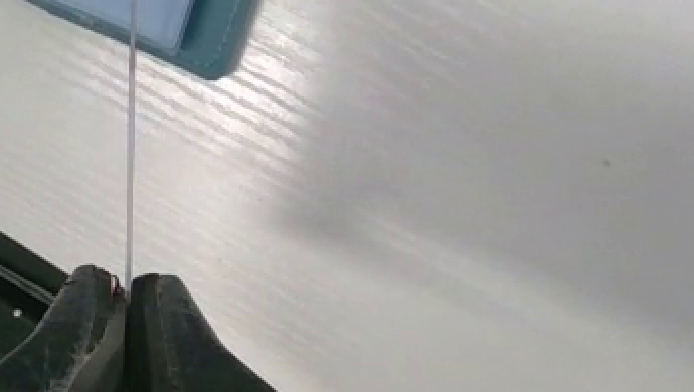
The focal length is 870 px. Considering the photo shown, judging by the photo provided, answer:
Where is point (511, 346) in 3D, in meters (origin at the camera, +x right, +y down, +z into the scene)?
(0.042, 0.040, 0.248)

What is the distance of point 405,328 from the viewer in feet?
0.829

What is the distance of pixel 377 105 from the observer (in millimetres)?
239

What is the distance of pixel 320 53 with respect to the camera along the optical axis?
0.781 feet

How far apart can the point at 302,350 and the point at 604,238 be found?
3.44 inches

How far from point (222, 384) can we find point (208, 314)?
17.7 centimetres

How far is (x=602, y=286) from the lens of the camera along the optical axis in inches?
9.40

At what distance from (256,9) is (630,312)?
12.4 cm

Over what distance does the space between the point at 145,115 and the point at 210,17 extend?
3.8 centimetres

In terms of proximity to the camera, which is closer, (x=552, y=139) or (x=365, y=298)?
(x=552, y=139)

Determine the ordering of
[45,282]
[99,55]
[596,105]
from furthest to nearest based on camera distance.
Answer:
1. [45,282]
2. [99,55]
3. [596,105]

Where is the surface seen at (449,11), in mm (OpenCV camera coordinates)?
(24, -47, 229)

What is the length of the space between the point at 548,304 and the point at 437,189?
0.133 ft

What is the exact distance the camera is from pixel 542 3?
0.225 meters

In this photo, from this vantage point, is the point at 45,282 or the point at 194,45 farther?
the point at 45,282

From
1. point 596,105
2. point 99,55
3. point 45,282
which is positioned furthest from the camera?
point 45,282

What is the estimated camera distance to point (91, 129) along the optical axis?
0.259m

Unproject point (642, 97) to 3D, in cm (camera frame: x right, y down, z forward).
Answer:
(6.8, -2.3, 22.6)

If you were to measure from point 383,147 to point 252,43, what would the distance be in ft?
0.150

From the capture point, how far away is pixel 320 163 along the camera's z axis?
246 millimetres

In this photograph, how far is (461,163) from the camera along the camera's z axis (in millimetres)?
238

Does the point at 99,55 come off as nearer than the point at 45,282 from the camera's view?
Yes

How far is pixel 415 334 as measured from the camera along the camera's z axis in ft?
0.829
